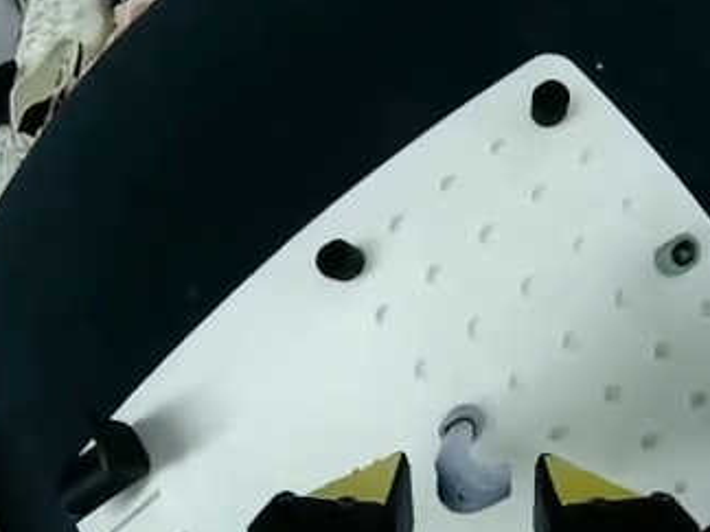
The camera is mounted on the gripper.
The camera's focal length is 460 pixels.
measured depth of pixel (619, 149) (centimetres): 12.3
range the pale lavender earbud at (465, 465) to the board at (597, 329) (centimetres): 5.7
pixel (174, 511) compared to the pale lavender earbud at (465, 465), nearer: pale lavender earbud at (465, 465)
pixel (590, 443) z-depth (centimetres): 11.4
distance from camera to pixel (500, 9) (centimetres): 15.2
pixel (605, 498) / pixel (378, 272) distance (centimetres): 9.1
spatial distance pixel (619, 149) to pixel (380, 377) (centimetres): 10.3
